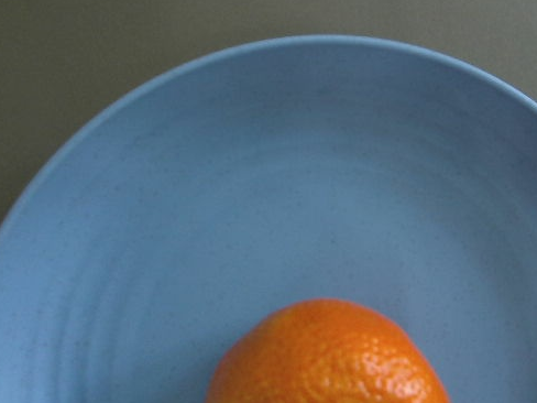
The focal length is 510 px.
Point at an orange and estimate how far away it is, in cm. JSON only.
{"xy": [326, 362], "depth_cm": 13.6}
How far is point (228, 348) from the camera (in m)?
0.18
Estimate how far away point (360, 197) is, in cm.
18.3
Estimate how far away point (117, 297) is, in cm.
17.0
